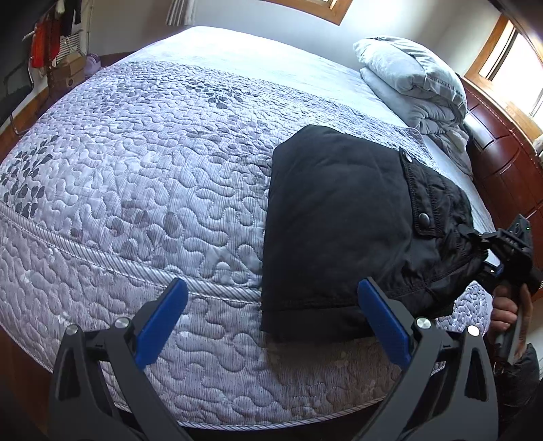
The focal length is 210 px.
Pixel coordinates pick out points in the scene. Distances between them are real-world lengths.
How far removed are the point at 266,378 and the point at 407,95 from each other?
1.219 meters

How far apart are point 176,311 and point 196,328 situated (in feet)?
0.271

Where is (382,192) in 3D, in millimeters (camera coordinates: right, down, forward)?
(100, -29, 171)

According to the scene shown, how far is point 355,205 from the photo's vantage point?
165 mm

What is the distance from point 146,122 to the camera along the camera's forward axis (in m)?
0.270

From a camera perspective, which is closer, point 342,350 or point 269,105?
point 342,350

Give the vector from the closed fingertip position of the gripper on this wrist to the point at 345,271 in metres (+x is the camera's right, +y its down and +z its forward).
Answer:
(0.054, -0.001, 0.013)

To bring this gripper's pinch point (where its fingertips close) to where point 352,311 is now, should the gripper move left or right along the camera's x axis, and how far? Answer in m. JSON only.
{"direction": "right", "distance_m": 0.058}

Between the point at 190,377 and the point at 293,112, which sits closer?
the point at 190,377

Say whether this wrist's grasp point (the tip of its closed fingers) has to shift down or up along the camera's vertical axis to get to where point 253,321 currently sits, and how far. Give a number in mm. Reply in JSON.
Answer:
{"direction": "down", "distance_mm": 56}

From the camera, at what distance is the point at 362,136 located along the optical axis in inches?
19.96

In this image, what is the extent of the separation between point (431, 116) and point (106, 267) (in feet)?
4.337

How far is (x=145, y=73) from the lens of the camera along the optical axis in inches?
14.78

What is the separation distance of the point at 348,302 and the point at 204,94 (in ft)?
1.525

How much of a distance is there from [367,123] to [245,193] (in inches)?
22.61

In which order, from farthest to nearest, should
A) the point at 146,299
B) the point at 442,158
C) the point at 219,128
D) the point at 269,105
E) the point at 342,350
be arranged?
the point at 442,158 > the point at 269,105 > the point at 219,128 > the point at 342,350 > the point at 146,299

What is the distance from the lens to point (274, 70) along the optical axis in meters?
0.643

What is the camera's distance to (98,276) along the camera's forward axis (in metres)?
0.147

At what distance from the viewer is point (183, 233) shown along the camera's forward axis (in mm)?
200

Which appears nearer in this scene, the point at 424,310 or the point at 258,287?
the point at 424,310

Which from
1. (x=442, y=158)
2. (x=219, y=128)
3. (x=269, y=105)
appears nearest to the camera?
(x=219, y=128)

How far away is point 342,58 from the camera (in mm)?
1429

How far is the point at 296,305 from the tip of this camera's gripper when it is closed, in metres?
0.035

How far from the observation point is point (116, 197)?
0.621 ft

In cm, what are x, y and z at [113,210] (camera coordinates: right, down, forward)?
(-17.5, -1.6, 18.2)

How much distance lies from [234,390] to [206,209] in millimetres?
188

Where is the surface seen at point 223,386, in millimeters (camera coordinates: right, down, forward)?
(-43, 142, 140)
